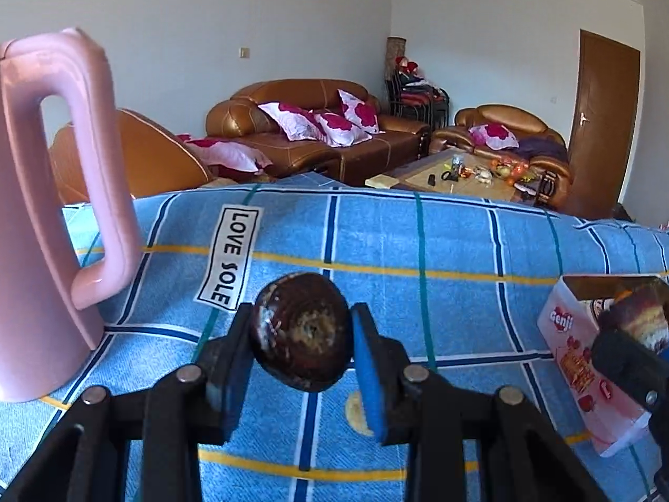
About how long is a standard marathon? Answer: A standard marathon is about 42.2 kilometres, or 26.2 miles, long.
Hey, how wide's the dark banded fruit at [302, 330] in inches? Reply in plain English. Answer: Close to 1.3 inches.
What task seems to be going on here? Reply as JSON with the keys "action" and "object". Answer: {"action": "gripping", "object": "dark round fruit-like item"}
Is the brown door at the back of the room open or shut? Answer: The brown door is shut.
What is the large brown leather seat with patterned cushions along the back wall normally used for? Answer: It is a sofa, normally used for sitting and relaxing on.
